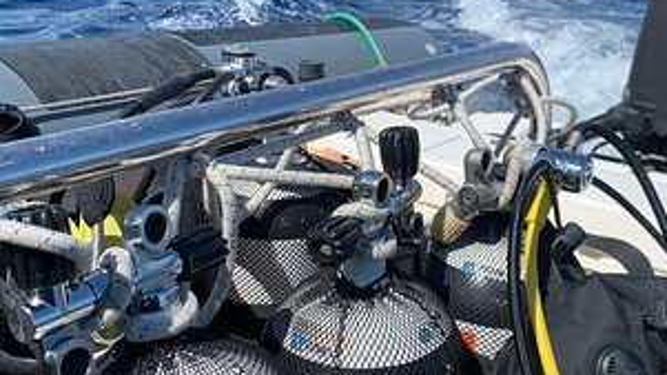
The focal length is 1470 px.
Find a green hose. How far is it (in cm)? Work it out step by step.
Location: (362, 32)
Edges: (335, 12), (384, 58)
Size in the image = √((384 - 335)² + (58 - 12)²) = 67 px
Real size ≈ 13.8 cm
Distance = focal length · real size / size in the image = 1470 · 13.8 / 67 = 302.8 cm
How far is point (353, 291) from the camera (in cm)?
148.3
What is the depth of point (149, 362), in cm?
128.2
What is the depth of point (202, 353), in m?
1.303
